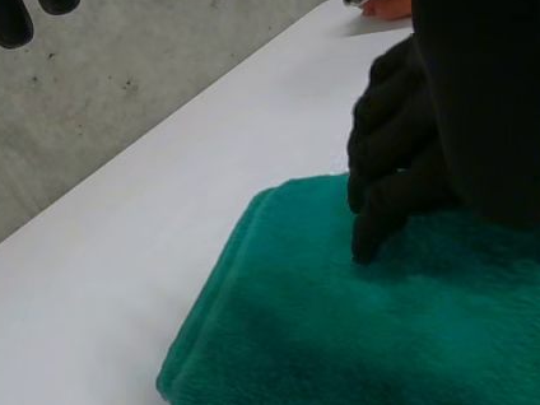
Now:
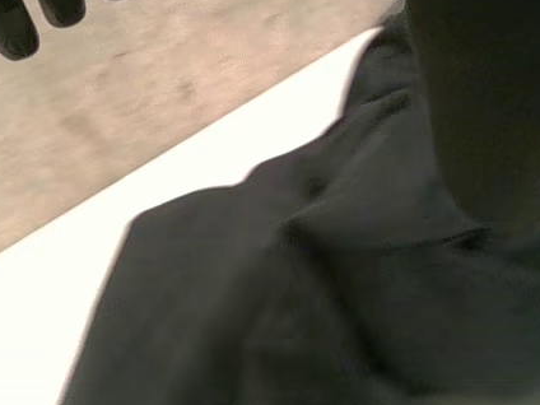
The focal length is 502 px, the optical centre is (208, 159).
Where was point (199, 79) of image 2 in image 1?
[143, 73]
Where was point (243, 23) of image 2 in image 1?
[186, 8]
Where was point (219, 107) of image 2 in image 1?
[169, 102]
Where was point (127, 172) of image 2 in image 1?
[74, 183]
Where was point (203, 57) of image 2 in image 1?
[145, 50]
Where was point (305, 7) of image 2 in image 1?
out of view
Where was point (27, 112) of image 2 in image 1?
out of view
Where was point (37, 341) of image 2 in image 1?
out of view
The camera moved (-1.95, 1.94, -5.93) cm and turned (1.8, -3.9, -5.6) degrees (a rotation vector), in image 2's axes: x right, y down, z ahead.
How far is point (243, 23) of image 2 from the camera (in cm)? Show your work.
In image 1: (186, 8)
Lens distortion: small
With the camera's turn undone = (186, 8) rotated by (-1.8, 3.9, 5.6) degrees = (234, 25)
Parallax in x = 234 - 243 = -9 px, too small to triangulate
Depth by eye: about 85.0 cm
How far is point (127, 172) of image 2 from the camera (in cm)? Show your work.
In image 1: (74, 183)
Lens distortion: small
With the camera's turn undone = (74, 183) rotated by (-1.8, 3.9, 5.6) degrees = (107, 187)
Parallax in x = 107 - 127 = -20 px
Pixels from centre = 107 - 208 = -101 px
Depth = (focal length * move right - pixels from centre * move ahead) / parallax = (502 * (-1.95) - (-101) * (-5.93)) / (-20) = (-978.9 - 598.93) / (-20) = -1577.83 / (-20) = 78.9 cm
